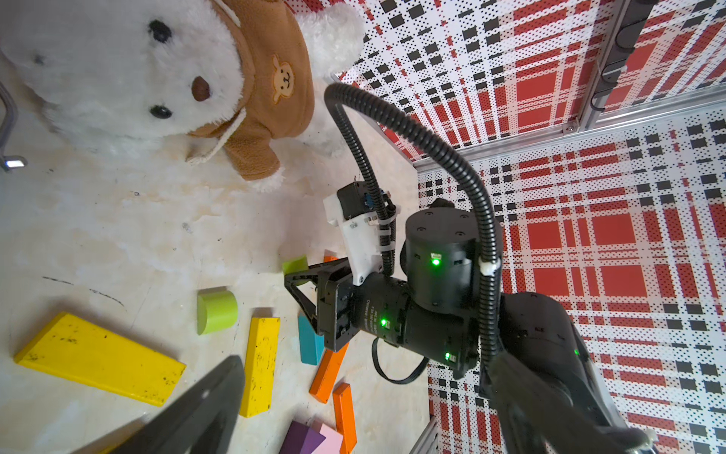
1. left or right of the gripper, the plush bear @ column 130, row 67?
left
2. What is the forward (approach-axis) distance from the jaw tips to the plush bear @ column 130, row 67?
4.4 inches
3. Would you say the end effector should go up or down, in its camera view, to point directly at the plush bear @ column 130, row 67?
up
